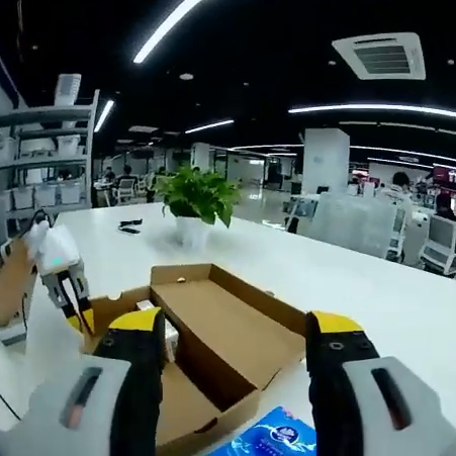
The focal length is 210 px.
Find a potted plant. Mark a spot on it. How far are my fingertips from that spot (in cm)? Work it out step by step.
Where the fingertips would meet: pixel (244, 303), depth ≈ 12.8 cm
Potted plant: pixel (196, 201), depth ≈ 80.9 cm
Ahead = object depth - fingertip depth = 80.9 - 12.8 = 68.1 cm
Right of the fingertips ≈ -12.8 cm
Down from the fingertips ≈ -11.4 cm
Distance = √(ahead² + right² + down²) = √(68.1² + (-12.8)² + (-11.4)²) = 70.2 cm
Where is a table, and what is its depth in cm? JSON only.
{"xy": [373, 294], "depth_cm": 49.7}
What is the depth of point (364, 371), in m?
0.047
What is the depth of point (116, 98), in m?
3.319
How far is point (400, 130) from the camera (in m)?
3.333
